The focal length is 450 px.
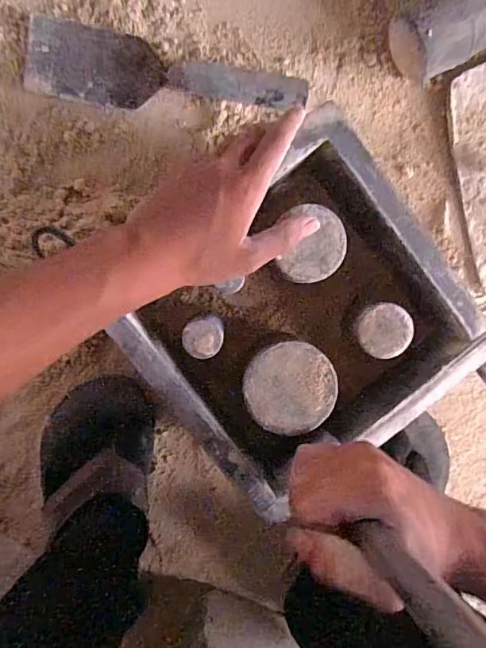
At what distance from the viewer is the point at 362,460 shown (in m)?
0.262

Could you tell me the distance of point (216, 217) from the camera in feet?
0.993

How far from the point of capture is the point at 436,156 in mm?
461

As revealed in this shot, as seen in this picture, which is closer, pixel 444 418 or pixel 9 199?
pixel 9 199

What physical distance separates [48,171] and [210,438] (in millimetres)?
306

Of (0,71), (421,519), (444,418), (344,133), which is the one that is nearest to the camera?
(421,519)

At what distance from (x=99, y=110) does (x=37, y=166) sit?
82mm

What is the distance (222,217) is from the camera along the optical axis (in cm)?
30.4

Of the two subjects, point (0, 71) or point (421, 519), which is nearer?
point (421, 519)

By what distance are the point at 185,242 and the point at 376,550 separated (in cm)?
21.6

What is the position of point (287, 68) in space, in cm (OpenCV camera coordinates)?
(4.4, -25.3, 45.0)

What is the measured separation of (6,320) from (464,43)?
0.489 meters

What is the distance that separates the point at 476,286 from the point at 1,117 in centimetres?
51.0

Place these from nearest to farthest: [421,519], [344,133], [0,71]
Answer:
[421,519] → [344,133] → [0,71]

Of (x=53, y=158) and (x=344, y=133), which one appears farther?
(x=53, y=158)

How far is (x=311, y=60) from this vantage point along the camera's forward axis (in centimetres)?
45.0

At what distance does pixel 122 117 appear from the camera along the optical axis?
1.472 ft

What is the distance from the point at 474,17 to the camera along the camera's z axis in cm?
38.8

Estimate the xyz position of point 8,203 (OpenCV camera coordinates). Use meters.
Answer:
(-0.227, -0.116, 0.438)

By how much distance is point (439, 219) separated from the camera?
0.469m

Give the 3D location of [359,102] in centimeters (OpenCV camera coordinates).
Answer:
(11.7, -22.2, 45.5)

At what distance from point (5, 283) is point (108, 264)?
96mm

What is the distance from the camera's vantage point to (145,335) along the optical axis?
13.87 inches
